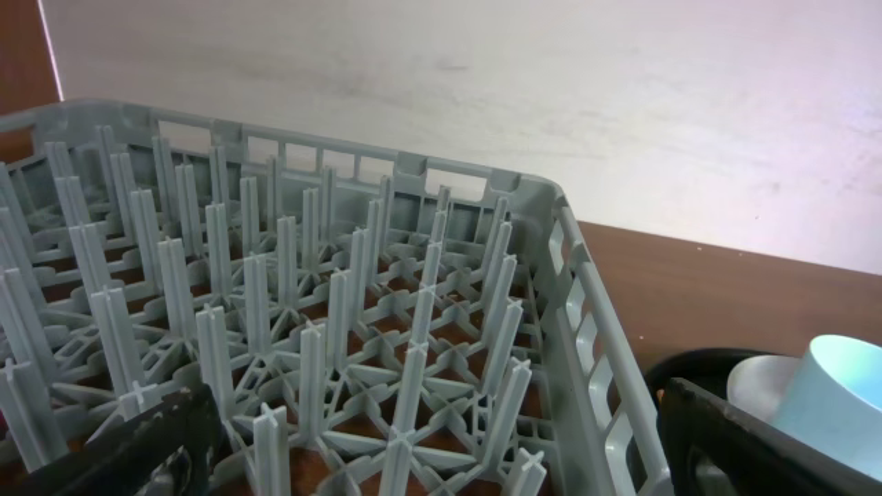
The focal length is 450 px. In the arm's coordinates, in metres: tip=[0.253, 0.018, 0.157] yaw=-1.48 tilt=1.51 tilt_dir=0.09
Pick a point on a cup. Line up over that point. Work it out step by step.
Cup: at (828, 415)
Spot straight below the gripper: below the picture
Error right in the picture ≈ 0.247 m
Error up in the picture ≈ 0.114 m
Picture right, in the arm's axes = (cos(yaw), sin(yaw)) = (cos(-1.48), sin(-1.48)) = (0.091, -0.996)
Picture up, in the arm's axes = (-sin(yaw), cos(yaw)) = (0.996, 0.091)
Move = error right × picture right + error up × picture up = 0.247 × (0.091, -0.996) + 0.114 × (0.996, 0.091) = (0.136, -0.236) m
Goal = tip + move = (0.253, 0.018) + (0.136, -0.236) = (0.389, -0.218) m
Distance to move = √(0.136² + (-0.236)²) = 0.272 m
Lined up already (within 0.02 m)? 0.272 ≥ 0.02, so no
